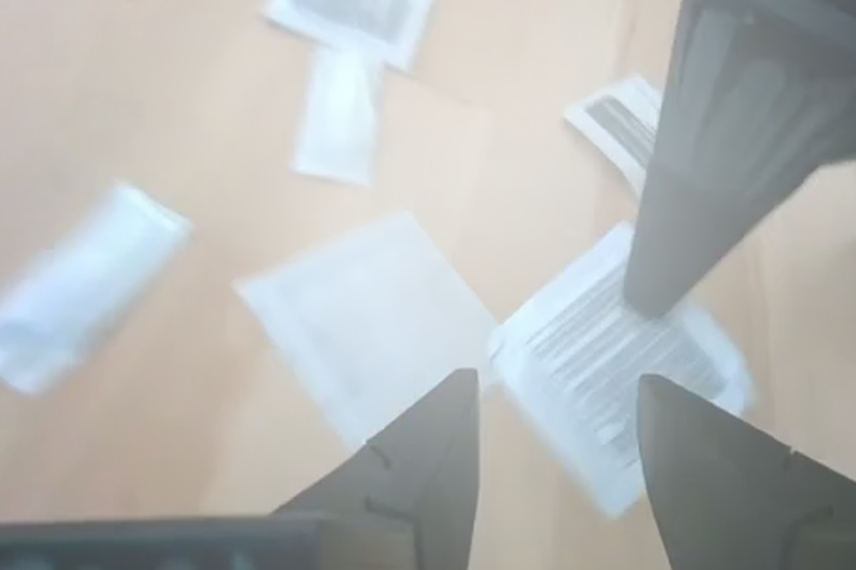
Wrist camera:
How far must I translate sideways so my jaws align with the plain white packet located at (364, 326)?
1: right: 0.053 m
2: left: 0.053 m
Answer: 2
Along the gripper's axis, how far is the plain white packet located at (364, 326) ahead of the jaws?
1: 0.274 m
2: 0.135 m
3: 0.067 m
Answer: 3
